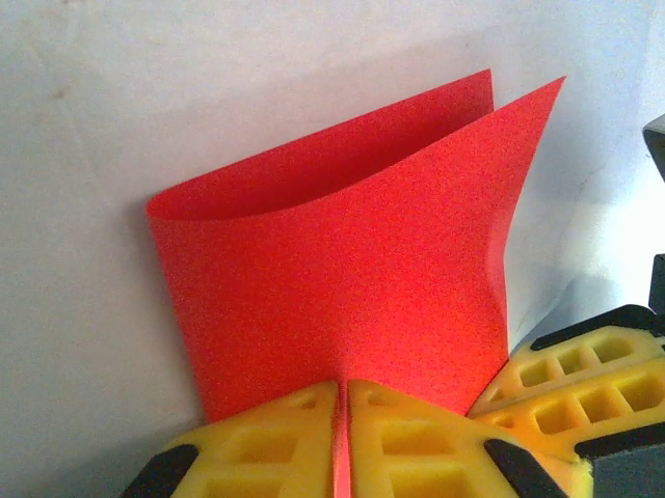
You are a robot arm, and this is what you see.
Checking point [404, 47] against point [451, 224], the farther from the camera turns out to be point [451, 224].
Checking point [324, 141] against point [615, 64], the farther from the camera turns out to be point [615, 64].
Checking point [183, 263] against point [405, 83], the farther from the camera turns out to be point [405, 83].
